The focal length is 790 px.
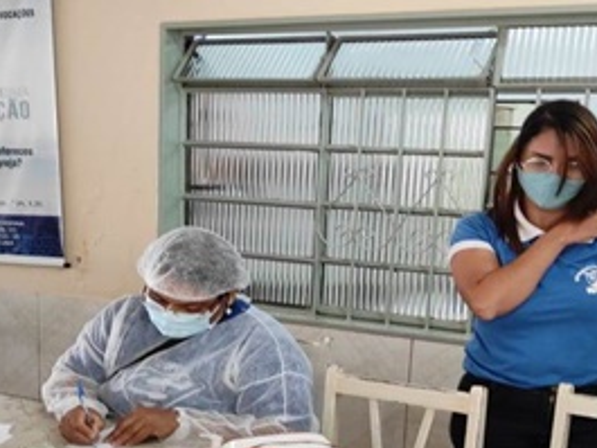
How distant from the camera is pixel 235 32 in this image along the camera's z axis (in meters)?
2.97

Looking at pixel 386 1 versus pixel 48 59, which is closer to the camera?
pixel 386 1

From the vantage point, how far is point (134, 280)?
3.12 metres

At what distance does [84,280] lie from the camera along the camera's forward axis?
3222 millimetres

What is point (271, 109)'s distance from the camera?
9.72 feet

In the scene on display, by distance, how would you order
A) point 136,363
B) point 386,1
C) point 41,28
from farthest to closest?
point 41,28
point 386,1
point 136,363

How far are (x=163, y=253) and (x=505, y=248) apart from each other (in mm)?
806

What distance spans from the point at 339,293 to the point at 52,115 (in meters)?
1.36

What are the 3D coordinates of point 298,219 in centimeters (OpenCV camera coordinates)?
(0, -1, 295)

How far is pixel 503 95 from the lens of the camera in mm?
2635

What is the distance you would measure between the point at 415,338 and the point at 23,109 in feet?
6.03

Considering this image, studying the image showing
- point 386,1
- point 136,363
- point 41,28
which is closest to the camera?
point 136,363

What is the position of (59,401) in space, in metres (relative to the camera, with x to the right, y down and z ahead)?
(-0.58, 0.43, 1.85)

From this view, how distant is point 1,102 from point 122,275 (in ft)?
2.99

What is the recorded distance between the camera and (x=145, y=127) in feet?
9.94

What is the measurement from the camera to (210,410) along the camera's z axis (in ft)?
6.17

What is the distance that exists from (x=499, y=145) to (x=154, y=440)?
1.53m

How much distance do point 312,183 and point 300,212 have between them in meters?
0.12

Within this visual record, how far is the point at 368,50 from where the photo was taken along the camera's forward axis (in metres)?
2.83

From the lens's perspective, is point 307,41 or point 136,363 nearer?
point 136,363

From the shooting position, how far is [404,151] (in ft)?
9.11

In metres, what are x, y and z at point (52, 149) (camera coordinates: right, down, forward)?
(-1.01, -0.30, 3.20)
